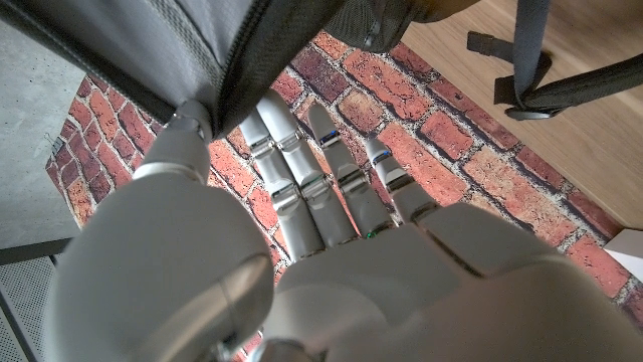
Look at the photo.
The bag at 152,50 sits 0.088 m from the camera.
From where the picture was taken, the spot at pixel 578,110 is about 0.272 m away.
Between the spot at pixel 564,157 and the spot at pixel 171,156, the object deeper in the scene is the spot at pixel 564,157.
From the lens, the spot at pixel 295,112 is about 0.478 m away.
